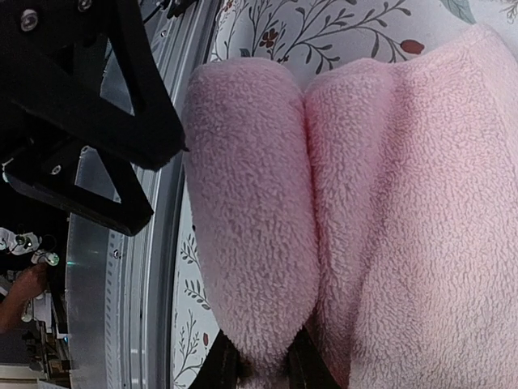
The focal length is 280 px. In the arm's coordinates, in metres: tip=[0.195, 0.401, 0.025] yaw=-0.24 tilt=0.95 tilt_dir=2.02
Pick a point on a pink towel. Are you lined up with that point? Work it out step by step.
Pink towel: pixel (413, 154)
Going straight down, the gripper lands at: (263, 333)
Error right in the image ~ 0.055 m
Error up in the image ~ 0.061 m
Image right, in the arm's axes = (cos(yaw), sin(yaw)) = (cos(-0.24), sin(-0.24)) = (0.971, -0.238)
Image up, in the arm's axes = (-sin(yaw), cos(yaw)) = (0.238, 0.971)
Move = error right * image right + error up * image up = 0.055 * (0.971, -0.238) + 0.061 * (0.238, 0.971) = (0.068, 0.046) m
New position = tip + move = (0.195, 0.401) + (0.068, 0.046) = (0.263, 0.447) m
Length of the move = sqrt(0.068**2 + 0.046**2) = 0.082 m
Lined up (within 0.02 m)? 0.082 >= 0.02, so no
